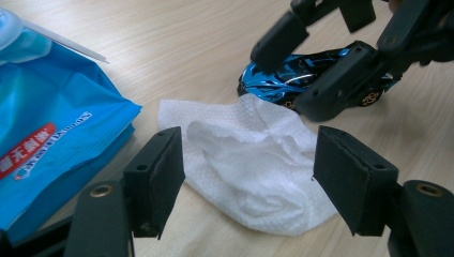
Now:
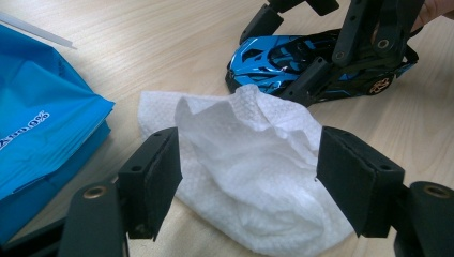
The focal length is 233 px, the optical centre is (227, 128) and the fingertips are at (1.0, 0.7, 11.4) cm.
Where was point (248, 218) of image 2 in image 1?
[245, 202]
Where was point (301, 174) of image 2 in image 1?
[290, 169]
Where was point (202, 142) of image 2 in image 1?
[208, 144]
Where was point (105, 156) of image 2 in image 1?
[130, 150]
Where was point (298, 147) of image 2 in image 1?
[288, 149]
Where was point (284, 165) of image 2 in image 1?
[276, 162]
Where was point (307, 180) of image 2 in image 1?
[295, 174]
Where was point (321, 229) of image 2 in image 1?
[302, 210]
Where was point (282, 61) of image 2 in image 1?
[285, 76]
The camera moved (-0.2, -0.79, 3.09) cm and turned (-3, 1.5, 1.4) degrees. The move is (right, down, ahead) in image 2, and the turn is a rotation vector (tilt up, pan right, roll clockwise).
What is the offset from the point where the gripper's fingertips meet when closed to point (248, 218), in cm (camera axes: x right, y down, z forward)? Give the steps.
In image 1: (245, 202)
Lens distortion: small
Without the rotation = (245, 202) rotated by (3, -1.5, -1.4) degrees = (240, 188)
Parallax in y = 188 − 218 = -30 px
Pixels from centre = 188 − 128 = 60 px
Depth = (focal length × move down − pixels from centre × move ahead) / parallax = (233 × (-0.79) − 60 × 3.09) / (-30) = (-184.07 − 185.4) / (-30) = -369.47 / (-30) = 12.3 cm
Right of the camera = (x − centre x) × depth / focal length = (248 − 227) × 12.3 / 233 = 1.1 cm
Down from the camera = (y − centre y) × depth / focal length = (218 − 128) × 12.3 / 233 = 4.8 cm
From the fingertips = (right, down, depth) − fingertips = (1.1, 4.8, 12.3) − (1.0, 0.7, 11.4) = (0.1, 4.1, 0.9) cm
Would closing now pinch that exact spot? no
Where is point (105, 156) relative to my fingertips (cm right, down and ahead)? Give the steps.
In image 1: (130, 150)
Lens distortion: small
Without the rotation = (130, 150) rotated by (3, -1.5, -1.4) degrees = (124, 140)
Parallax in x = 124 − 105 = 19 px
Pixels from centre = 124 − 227 = -103 px
Depth = (focal length × move right − pixels from centre × move ahead) / parallax = (233 × (-0.2) − (-103) × 3.09) / 19 = (-46.6 − (-318.27)) / 19 = 271.67 / 19 = 14.3 cm
Right of the camera = (x − centre x) × depth / focal length = (105 − 227) × 14.3 / 233 = -7.5 cm
Down from the camera = (y − centre y) × depth / focal length = (156 − 128) × 14.3 / 233 = 1.7 cm
From the fingertips = (right, down, depth) − fingertips = (-7.5, 1.7, 14.3) − (1.0, 0.7, 11.4) = (-8.5, 1.0, 2.9) cm
Would closing now pinch that exact spot? no
